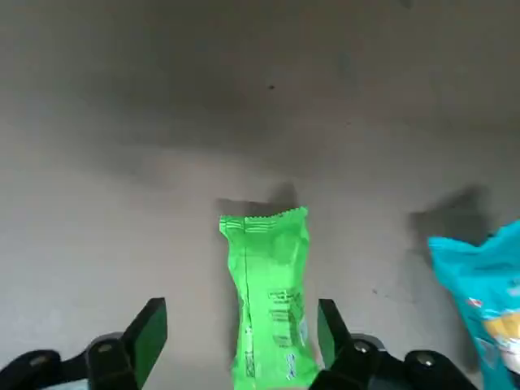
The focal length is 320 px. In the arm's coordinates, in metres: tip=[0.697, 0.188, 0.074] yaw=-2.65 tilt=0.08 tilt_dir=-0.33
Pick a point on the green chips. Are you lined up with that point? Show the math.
Green chips: at (269, 300)
Where the gripper would land: (249, 288)
Offset right in the picture ≈ 0.011 m
Offset up in the picture ≈ -0.006 m
Picture right, in the arm's axes = (cos(yaw), sin(yaw)) = (cos(-2.65), sin(-2.65)) = (-0.882, -0.472)
Picture up, in the arm's axes = (-sin(yaw), cos(yaw)) = (0.472, -0.882)
Move = offset right * picture right + offset up * picture up = 0.011 * (-0.882, -0.472) + (-0.006) * (0.472, -0.882) = (-0.013, 0.000) m
Goal = tip + move = (0.697, 0.188) + (-0.013, 0.000) = (0.684, 0.188) m
Length of the move = sqrt((-0.013)^2 + 0.000^2) = 0.013 m
Lined up (within 0.02 m)? 0.013 < 0.02, so yes
